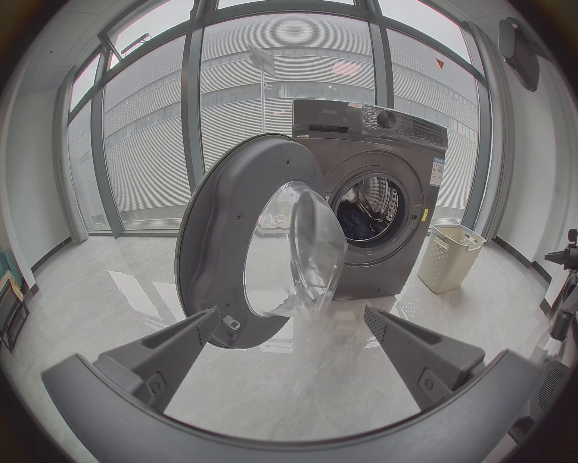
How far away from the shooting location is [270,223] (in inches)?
8.91

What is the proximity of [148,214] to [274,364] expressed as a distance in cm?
185.7

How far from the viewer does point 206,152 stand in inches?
43.79

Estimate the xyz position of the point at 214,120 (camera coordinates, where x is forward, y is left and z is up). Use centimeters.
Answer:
(99.2, 58.3, 86.9)

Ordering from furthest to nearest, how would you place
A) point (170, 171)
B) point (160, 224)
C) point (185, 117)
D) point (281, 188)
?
point (160, 224) → point (170, 171) → point (185, 117) → point (281, 188)

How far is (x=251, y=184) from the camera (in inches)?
7.25

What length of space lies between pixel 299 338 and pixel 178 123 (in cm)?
167.5

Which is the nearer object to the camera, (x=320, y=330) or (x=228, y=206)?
(x=228, y=206)

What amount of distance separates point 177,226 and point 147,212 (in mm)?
426

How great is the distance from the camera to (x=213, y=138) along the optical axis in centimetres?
106.0

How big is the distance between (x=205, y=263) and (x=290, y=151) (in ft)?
0.688

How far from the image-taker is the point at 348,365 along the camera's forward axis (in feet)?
1.469

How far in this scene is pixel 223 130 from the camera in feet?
3.387

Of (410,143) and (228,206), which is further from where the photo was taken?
(410,143)

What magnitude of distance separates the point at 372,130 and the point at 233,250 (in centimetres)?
50.4

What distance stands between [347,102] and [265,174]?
0.404 metres

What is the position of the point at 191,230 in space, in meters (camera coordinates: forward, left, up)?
(0.151, 0.104, 0.001)

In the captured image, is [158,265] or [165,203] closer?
[158,265]

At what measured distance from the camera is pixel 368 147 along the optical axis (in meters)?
0.418

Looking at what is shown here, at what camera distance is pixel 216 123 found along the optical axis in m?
1.004

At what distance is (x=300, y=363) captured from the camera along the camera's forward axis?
0.470 meters

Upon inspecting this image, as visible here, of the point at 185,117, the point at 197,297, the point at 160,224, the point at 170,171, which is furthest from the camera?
the point at 160,224

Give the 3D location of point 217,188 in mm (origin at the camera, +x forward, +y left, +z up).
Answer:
(162, 79, 48)
